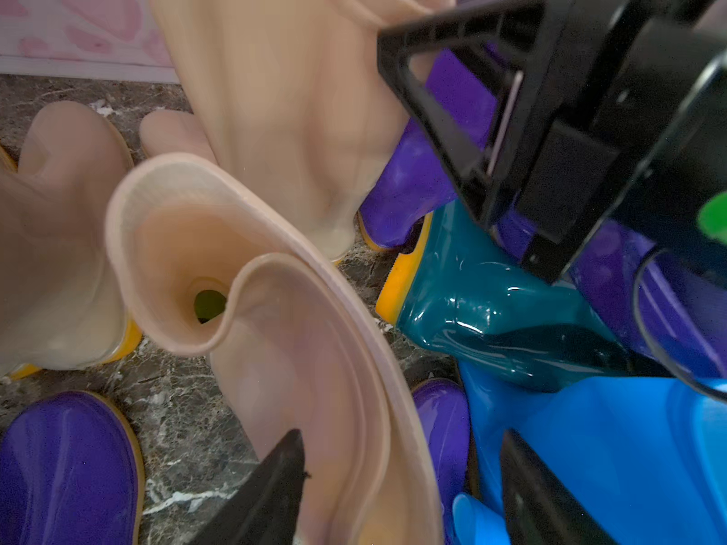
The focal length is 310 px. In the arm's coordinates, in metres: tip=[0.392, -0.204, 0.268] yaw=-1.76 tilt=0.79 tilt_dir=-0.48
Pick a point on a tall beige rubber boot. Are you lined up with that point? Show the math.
Tall beige rubber boot: pixel (52, 319)
Where the gripper would land if lowered straight down: (334, 388)
Gap right in the image: about -0.194 m
Gap up in the image: about 0.050 m
Image right, in the arm's axes = (cos(yaw), sin(yaw)) = (cos(-1.76), sin(-1.76)) = (-0.188, -0.982)
Image up, in the arm's axes = (-sin(yaw), cos(yaw)) = (0.982, -0.188)
Move = gap right * image right + gap up * image up = -0.194 * (-0.188, -0.982) + 0.050 * (0.982, -0.188) = (0.086, 0.181) m
Goal = tip + move = (0.392, -0.204) + (0.086, 0.181) = (0.478, -0.023) m
Length of the move = sqrt(0.086^2 + 0.181^2) = 0.200 m
Lined up (within 0.02 m)? 0.200 >= 0.02, so no
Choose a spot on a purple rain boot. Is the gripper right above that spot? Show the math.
Purple rain boot: pixel (70, 468)
Where the gripper would land if lowered straight down: (334, 388)
Gap right in the image: about -0.197 m
Gap up in the image: about -0.047 m
Image right, in the arm's axes = (cos(yaw), sin(yaw)) = (cos(-1.76), sin(-1.76)) = (-0.188, -0.982)
Image up, in the arm's axes = (-sin(yaw), cos(yaw)) = (0.982, -0.188)
Move = gap right * image right + gap up * image up = -0.197 * (-0.188, -0.982) + (-0.047) * (0.982, -0.188) = (-0.009, 0.202) m
Goal = tip + move = (0.392, -0.204) + (-0.009, 0.202) = (0.383, -0.002) m
Length of the move = sqrt((-0.009)^2 + 0.202^2) = 0.202 m
Lined up (within 0.02 m)? 0.202 >= 0.02, so no
